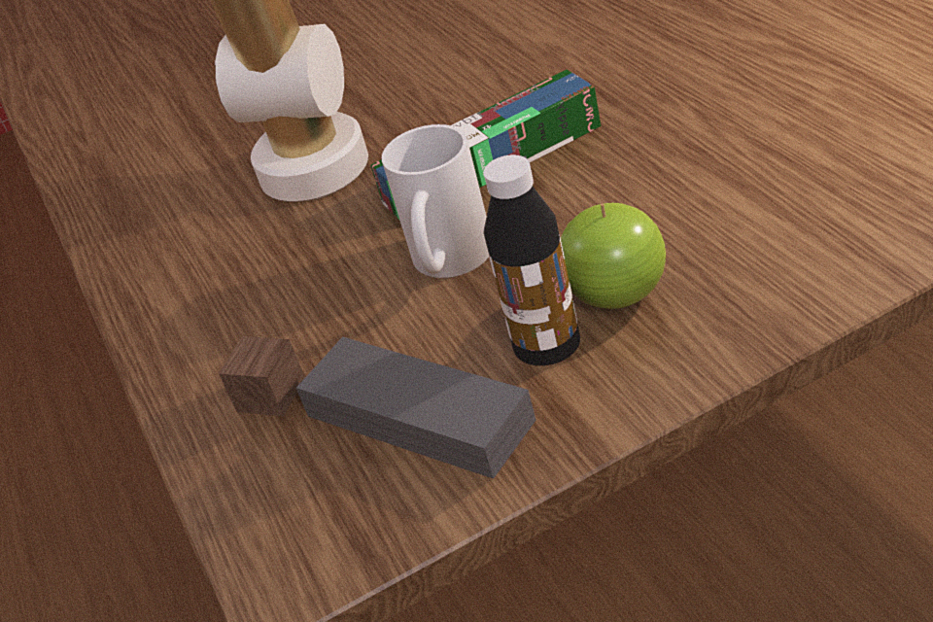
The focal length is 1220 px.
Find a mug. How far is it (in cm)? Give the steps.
Location: (437, 199)
Edges: (418, 127), (455, 275)
Size in the image = √((455 − 418)² + (275 − 127)²) = 153 px
Real size ≈ 11.9 cm
Depth = focal length × real size ÷ size in the image = 1220 × 11.9 ÷ 153 = 94.9 cm
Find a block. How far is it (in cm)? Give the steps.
Location: (419, 405)
Edges: (401, 447), (429, 362)
Size in the image = √((429 − 401)² + (447 − 362)²) = 89 px
Real size ≈ 6.2 cm
Depth = focal length × real size ÷ size in the image = 1220 × 6.2 ÷ 89 = 85.0 cm
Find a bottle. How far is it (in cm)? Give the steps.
Location: (529, 265)
Edges: (492, 267), (563, 252)
Size in the image = √((563 − 492)² + (267 − 252)²) = 73 px
Real size ≈ 4.9 cm
Depth = focal length × real size ÷ size in the image = 1220 × 4.9 ÷ 73 = 81.9 cm
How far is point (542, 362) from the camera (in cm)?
85.6
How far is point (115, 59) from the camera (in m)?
1.402
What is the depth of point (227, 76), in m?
1.031
